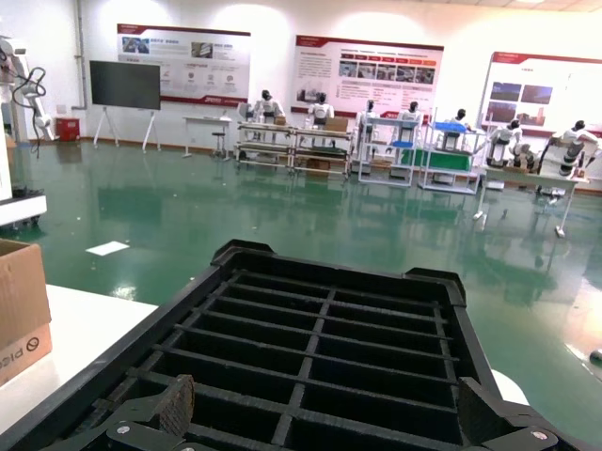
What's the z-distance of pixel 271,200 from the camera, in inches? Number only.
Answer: 170.7
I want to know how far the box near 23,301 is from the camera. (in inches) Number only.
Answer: 18.5
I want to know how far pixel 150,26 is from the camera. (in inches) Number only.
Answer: 243.1
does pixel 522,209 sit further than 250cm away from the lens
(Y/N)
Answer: Y.
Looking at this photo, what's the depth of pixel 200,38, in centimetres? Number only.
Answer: 612.4
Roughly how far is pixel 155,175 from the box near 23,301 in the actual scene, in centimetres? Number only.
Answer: 500.2
